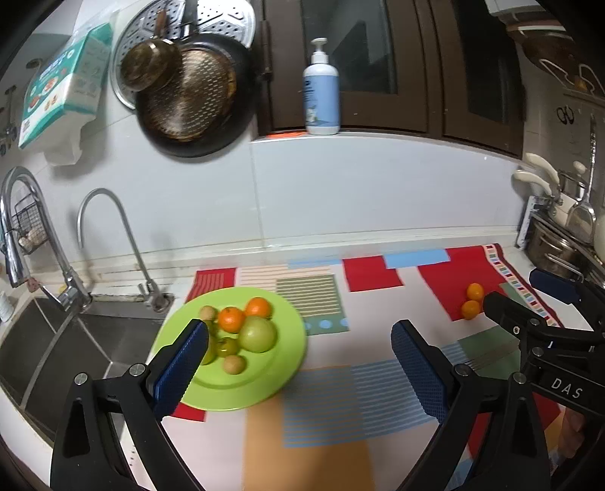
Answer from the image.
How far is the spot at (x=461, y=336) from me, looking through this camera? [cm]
approx. 27.6 cm
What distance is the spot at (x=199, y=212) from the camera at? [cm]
approx. 41.1 cm
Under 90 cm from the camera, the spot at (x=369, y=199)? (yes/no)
yes
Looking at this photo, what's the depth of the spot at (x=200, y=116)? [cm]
approx. 28.3 cm
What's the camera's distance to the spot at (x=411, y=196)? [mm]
approx. 417 mm
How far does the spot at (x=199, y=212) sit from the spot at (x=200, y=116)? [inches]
approx. 7.3 in
